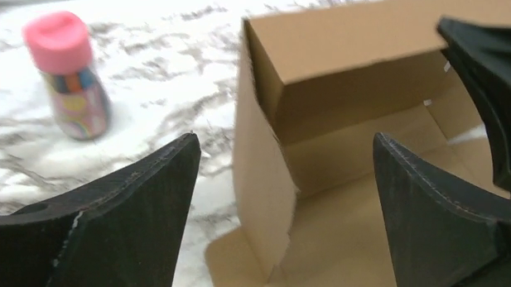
Q: With the camera held level facing south, which way from centre lies the pink cap at pixel (56, 34), west or east?
A: east
Q: Which side of the gripper, right or left, faces away from the pink cap at pixel (56, 34) in the camera image?
A: right
